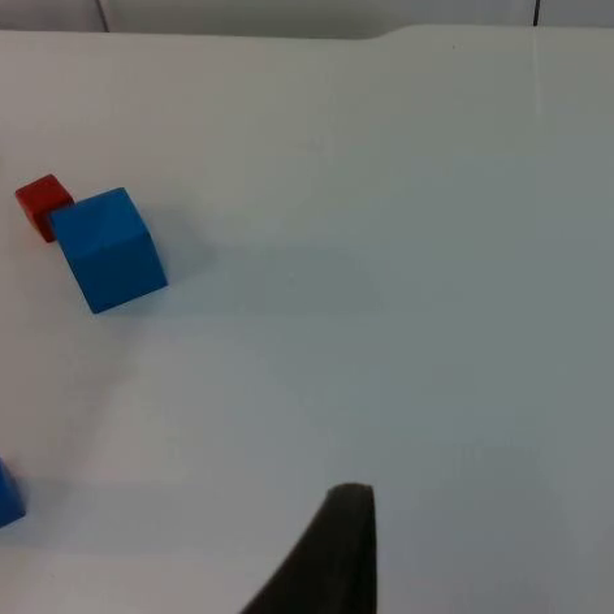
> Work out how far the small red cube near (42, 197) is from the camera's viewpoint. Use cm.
53.3 centimetres
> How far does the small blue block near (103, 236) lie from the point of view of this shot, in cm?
47.8 centimetres
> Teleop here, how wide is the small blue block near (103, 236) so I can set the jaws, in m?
0.048 metres
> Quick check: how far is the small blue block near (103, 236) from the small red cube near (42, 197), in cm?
8.8 centimetres
